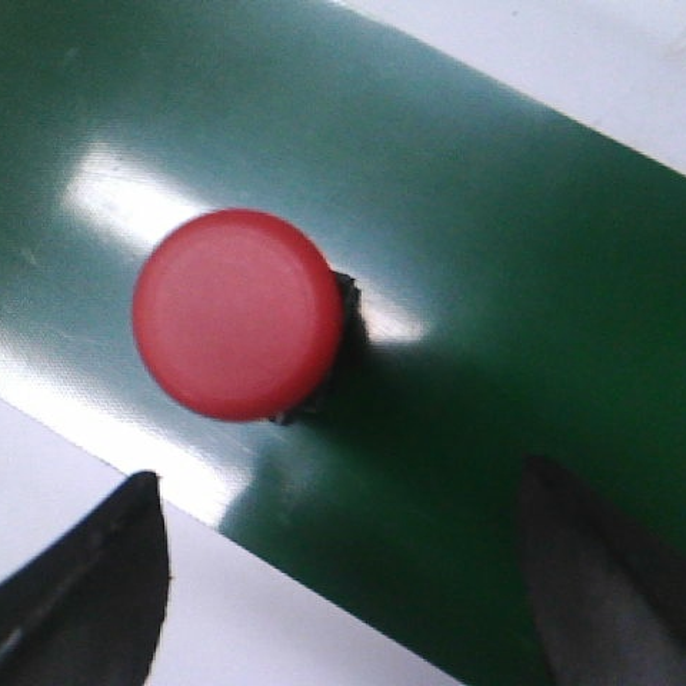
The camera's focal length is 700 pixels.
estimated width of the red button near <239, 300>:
3.3cm
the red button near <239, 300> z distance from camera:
10.7cm
